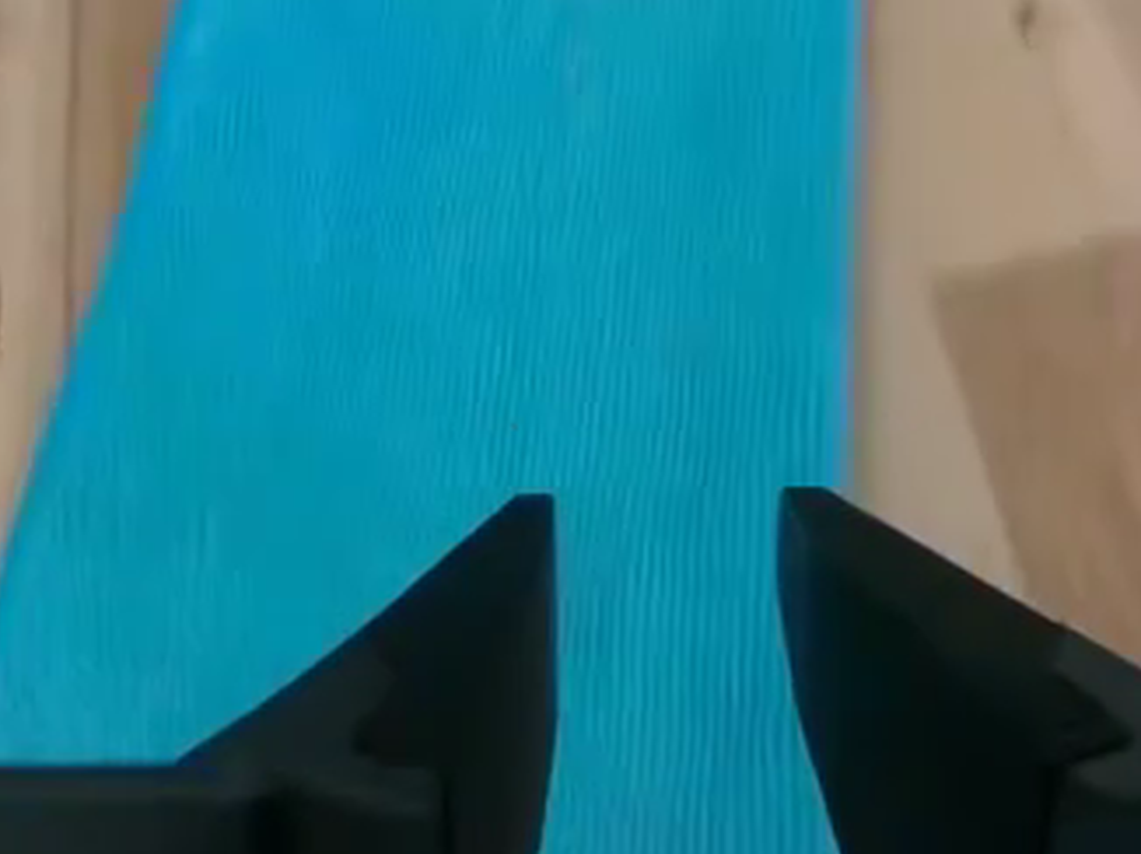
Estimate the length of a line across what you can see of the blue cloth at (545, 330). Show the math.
Real span ≈ 14.9 cm
Edges: (85, 327), (848, 333)
Span in pixels = sqrt((848 - 85)^2 + (333 - 327)^2) = 763 px
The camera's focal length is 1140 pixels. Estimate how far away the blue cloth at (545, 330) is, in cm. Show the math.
Depth = focal length * real span / span in pixels = 1140 * 14.9 / 763 = 22.3 cm
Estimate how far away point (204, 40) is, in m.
0.252
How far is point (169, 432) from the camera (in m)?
0.215
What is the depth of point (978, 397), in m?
0.187
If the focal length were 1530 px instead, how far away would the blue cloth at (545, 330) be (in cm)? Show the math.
Depth = focal length * real span / span in pixels = 1530 * 14.9 / 763 = 29.9 cm
